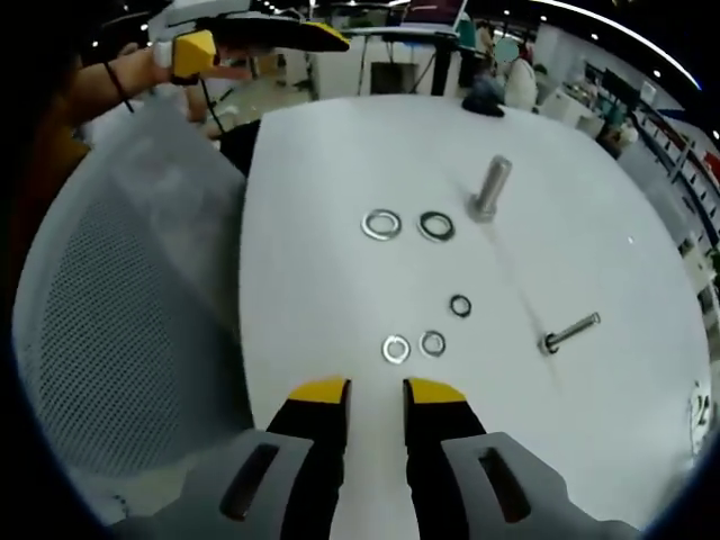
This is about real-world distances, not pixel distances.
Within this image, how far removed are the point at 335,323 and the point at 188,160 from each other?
0.724ft

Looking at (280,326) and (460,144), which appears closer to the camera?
(280,326)

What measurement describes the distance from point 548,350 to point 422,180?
0.677 feet

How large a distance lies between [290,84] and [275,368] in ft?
12.662

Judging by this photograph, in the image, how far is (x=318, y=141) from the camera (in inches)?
11.35

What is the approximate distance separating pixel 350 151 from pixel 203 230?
0.195m

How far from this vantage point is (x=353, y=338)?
15.4 centimetres

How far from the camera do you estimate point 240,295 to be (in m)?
0.170

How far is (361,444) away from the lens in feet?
0.388

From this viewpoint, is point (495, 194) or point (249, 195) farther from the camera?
point (249, 195)

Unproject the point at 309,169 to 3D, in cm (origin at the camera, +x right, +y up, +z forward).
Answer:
(-6.7, 12.1, 25.2)

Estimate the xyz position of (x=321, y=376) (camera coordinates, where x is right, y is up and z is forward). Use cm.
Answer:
(-3.0, -6.5, 14.1)

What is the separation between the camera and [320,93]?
5.505 ft

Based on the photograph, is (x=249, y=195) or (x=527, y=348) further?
(x=249, y=195)

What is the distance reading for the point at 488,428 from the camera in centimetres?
12.0

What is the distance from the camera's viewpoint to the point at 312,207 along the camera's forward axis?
0.217 metres

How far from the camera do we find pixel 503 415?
0.404ft

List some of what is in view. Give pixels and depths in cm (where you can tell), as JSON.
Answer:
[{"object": "grey mesh chair", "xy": [124, 281]}, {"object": "small washers", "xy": [395, 349], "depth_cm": 15.0}]
